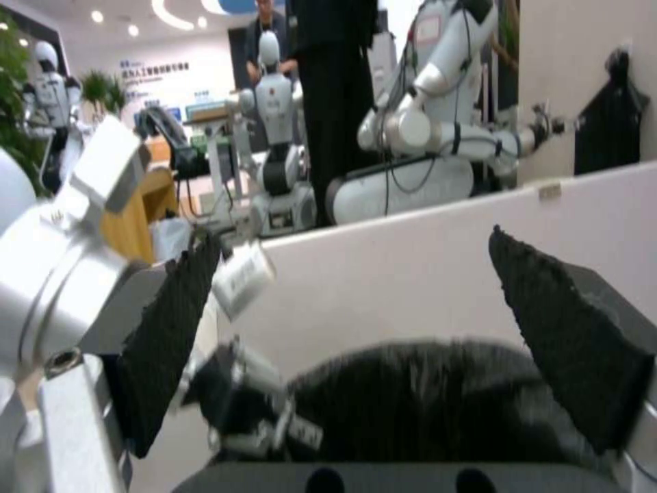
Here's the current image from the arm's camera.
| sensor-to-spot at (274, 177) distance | 226.8 centimeters. |
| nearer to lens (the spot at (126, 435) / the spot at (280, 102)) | The spot at (126, 435). |
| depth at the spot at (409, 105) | 97.8 centimeters. |
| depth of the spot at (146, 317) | 8.1 centimeters. |
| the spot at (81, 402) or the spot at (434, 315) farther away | The spot at (434, 315). |
